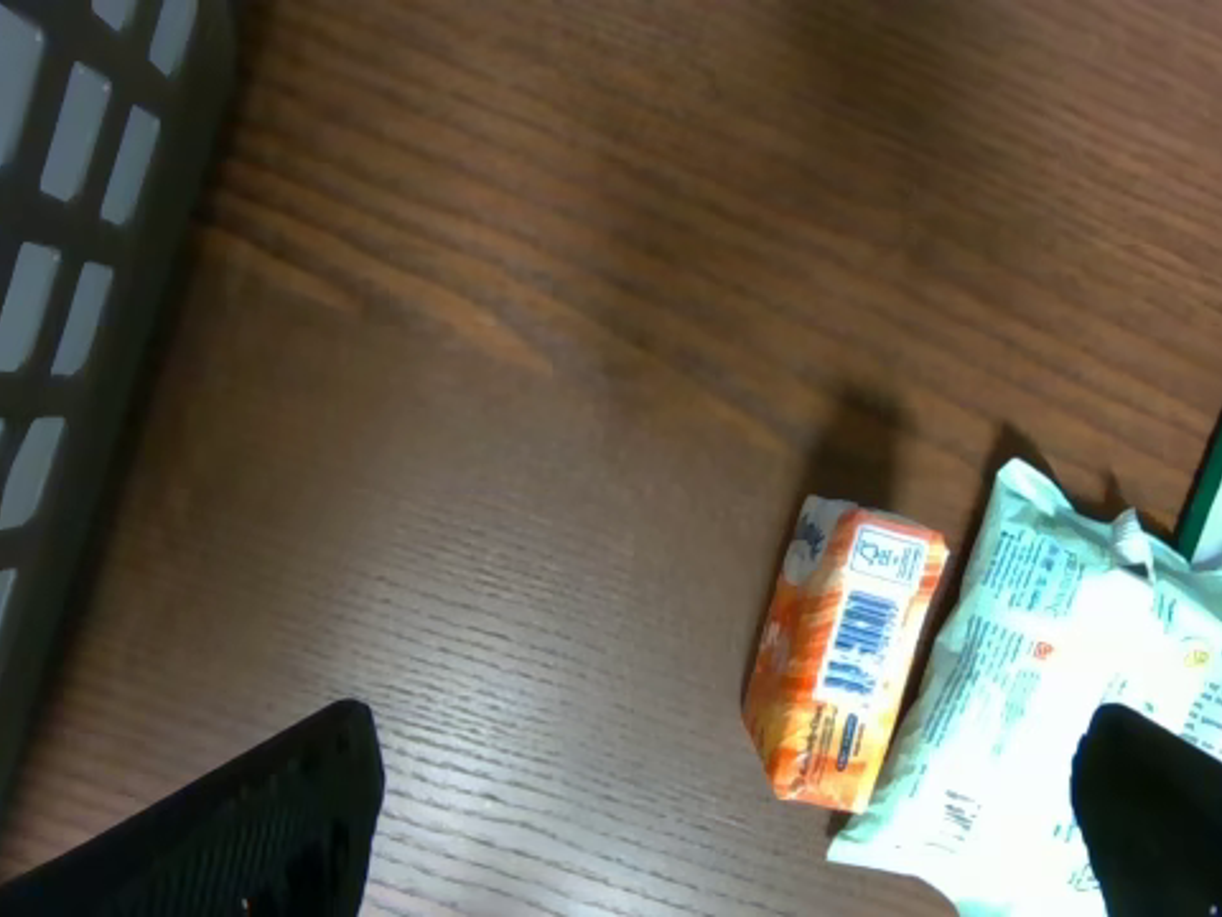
Give me the range from the camera to the package at 864,559. (Unit: centimeters) Number only. -> 20.3
Measure the package at 864,559 for me, longest side. (Unit: centimeters) Number only. -> 7.4
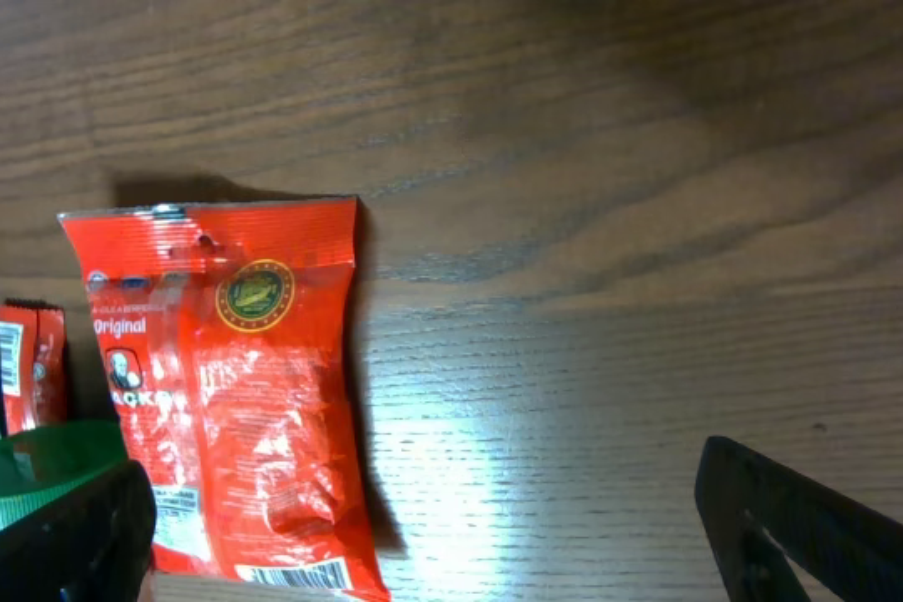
Give me the range from the camera to the red snack bag at 30,325. (Unit: centimeters) Number only. -> 24.1
Measure the red snack bag at 30,325 for me, longest side. (Unit: centimeters) Number only. -> 5.7
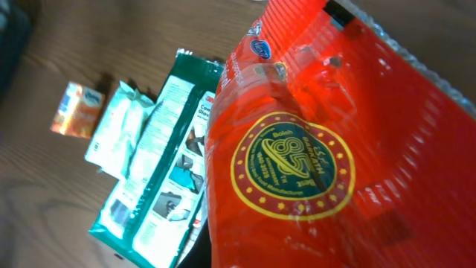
Give me the range from the camera to the mint-green packet at 143,224. (Unit: centimeters) Number only. -> 32.5
Measure the small orange packet at 75,119 for me, longest side. (Unit: centimeters) Number only. -> 7.2
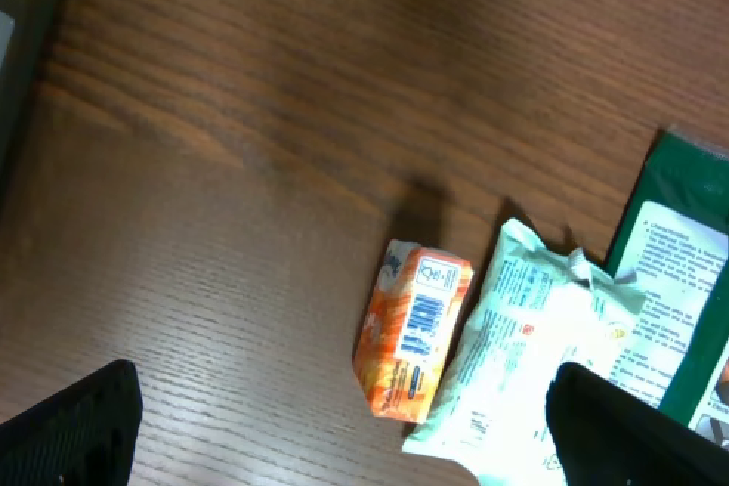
Give me the range from the camera to the small orange box. (Unit: centimeters) Number only. -> 20.3
Measure the small orange box for me, longest side. (Unit: centimeters) Number only. -> 7.4
